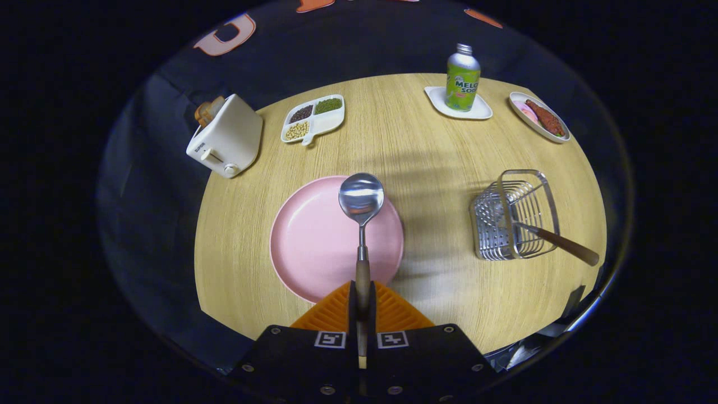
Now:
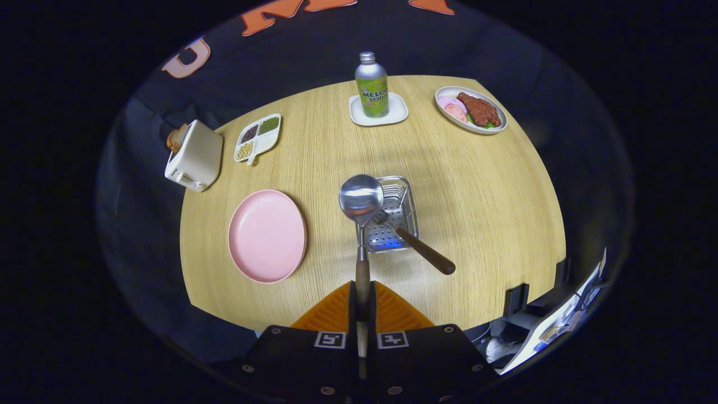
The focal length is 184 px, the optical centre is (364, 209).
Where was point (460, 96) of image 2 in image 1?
[528, 103]
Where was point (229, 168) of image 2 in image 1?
[271, 151]
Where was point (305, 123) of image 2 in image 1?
[376, 106]
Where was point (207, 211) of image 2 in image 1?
[238, 201]
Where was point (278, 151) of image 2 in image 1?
[345, 133]
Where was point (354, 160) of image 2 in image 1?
[449, 151]
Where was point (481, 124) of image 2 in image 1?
[553, 133]
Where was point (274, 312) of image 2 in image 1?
hidden
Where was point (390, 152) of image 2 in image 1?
[485, 148]
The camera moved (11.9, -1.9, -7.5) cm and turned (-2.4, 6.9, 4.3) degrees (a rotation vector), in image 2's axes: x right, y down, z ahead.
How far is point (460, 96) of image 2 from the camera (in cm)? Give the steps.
Match in image 1: (528, 103)
Lens distortion: too large to triangulate
Depth by eye ≈ 33.6 cm
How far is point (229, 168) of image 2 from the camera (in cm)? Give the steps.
Match in image 1: (271, 151)
Lens distortion: too large to triangulate
Depth by eye ≈ 41.8 cm
